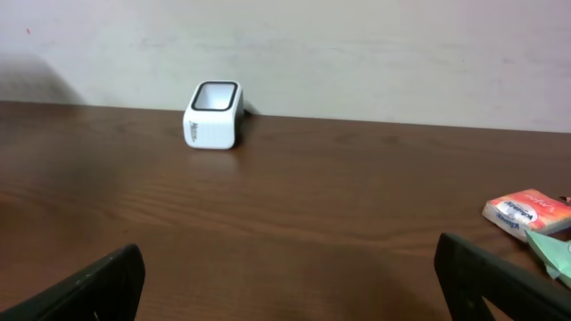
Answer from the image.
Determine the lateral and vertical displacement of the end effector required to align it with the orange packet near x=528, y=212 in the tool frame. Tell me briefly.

You'd move 28.4 cm to the right and 12.3 cm down.

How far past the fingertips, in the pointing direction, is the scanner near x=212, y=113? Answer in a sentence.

Projected onto the approach axis, the distance from the fingertips to the scanner near x=212, y=113 comes to 39.6 cm.

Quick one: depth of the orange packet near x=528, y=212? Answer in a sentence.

The orange packet near x=528, y=212 has a depth from the camera of 33.3 cm.

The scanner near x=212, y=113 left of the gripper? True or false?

True

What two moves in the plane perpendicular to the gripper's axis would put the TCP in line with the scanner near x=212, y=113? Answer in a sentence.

Move the gripper 11.9 cm to the left and 6.0 cm down.

